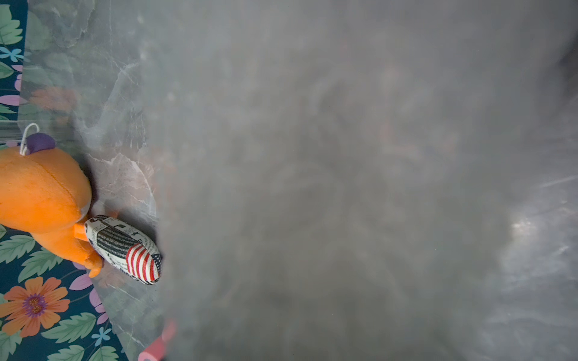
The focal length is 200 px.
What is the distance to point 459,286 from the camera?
0.121 metres

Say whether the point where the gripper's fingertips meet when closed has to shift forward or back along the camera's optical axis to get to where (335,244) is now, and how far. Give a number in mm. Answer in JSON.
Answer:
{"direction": "forward", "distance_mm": 59}

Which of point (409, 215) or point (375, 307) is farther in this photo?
point (375, 307)

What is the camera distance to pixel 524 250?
4.13 inches

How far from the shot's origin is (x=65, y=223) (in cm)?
30.6

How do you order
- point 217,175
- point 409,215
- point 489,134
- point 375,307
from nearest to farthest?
point 489,134 → point 409,215 → point 375,307 → point 217,175

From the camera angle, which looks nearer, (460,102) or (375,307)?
(460,102)

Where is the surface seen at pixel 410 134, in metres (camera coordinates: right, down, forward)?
(0.066, -0.023, 0.118)

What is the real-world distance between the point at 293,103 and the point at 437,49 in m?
0.086

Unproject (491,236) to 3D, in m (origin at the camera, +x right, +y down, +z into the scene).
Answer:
(0.106, 0.031, 0.110)

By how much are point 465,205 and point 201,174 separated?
216mm

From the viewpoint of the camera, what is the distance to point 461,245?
11.7 cm

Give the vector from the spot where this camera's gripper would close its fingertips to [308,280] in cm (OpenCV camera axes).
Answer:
(1.0, 3.1, 7.4)

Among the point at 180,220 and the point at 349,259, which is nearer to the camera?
the point at 349,259

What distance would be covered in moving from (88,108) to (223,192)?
0.278 m

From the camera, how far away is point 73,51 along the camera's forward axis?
28.7 centimetres

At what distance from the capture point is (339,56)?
0.126 m

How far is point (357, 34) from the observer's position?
0.392 feet

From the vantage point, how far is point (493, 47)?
0.095m

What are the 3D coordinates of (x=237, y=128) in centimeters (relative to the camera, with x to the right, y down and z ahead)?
(-5.1, -3.8, 17.5)

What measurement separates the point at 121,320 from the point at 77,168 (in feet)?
0.998

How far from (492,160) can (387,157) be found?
0.049 m

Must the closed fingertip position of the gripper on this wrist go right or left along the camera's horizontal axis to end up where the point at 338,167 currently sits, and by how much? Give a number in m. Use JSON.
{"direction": "right", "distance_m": 0.028}

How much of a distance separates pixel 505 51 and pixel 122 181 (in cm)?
41.0

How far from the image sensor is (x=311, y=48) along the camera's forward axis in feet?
0.437

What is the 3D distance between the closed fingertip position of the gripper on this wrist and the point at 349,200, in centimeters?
6.9

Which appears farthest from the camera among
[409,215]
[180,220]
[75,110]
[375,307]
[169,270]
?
[75,110]
